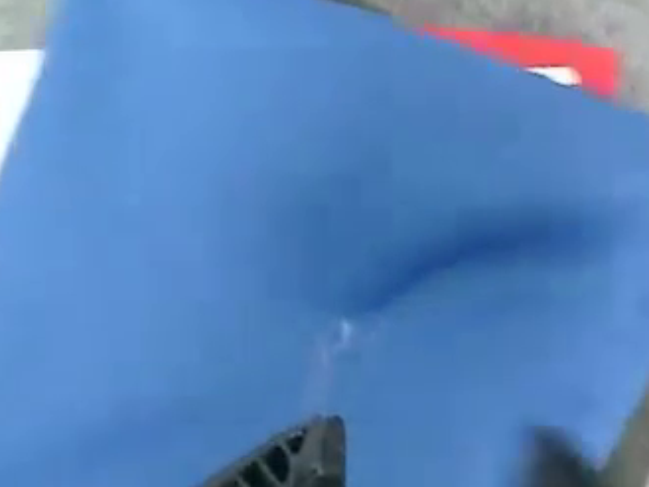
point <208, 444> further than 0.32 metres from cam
no
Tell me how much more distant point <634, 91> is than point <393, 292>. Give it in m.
approximately 0.064 metres
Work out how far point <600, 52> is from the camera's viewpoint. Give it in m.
approximately 0.267 metres
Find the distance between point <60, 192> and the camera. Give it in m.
approximately 0.228 metres
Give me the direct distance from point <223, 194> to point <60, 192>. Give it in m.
approximately 0.039 metres
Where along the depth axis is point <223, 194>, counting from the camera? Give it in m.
approximately 0.229 metres
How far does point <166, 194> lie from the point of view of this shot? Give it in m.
approximately 0.229 metres
